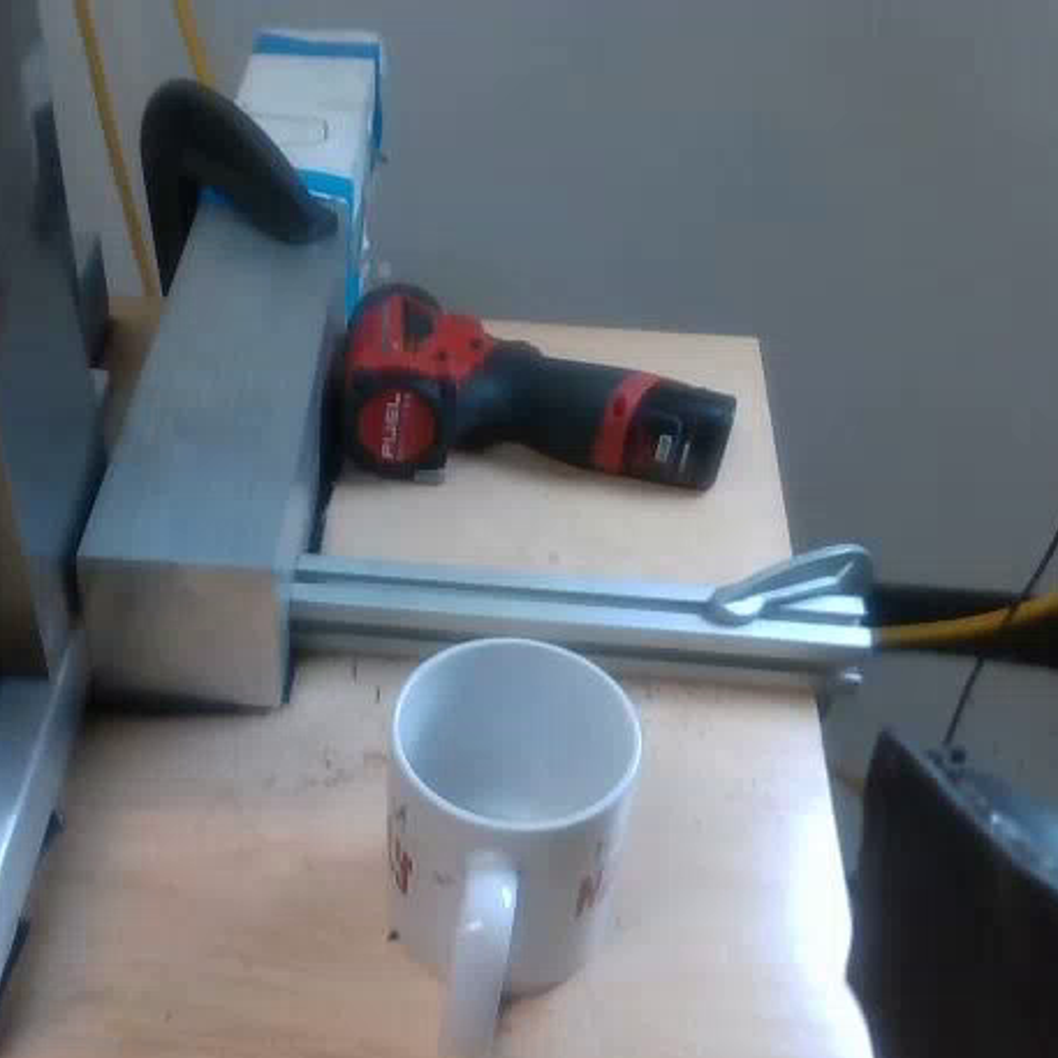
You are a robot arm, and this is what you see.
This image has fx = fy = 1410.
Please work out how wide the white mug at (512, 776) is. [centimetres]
roughly 7.4 cm
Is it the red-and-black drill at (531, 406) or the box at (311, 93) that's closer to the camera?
the red-and-black drill
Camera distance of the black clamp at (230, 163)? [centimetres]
roughly 72.2 cm
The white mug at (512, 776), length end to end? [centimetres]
roughly 12.1 cm
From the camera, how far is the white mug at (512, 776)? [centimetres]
roughly 51.5 cm
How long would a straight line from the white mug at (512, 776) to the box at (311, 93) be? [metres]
roughly 0.483 m
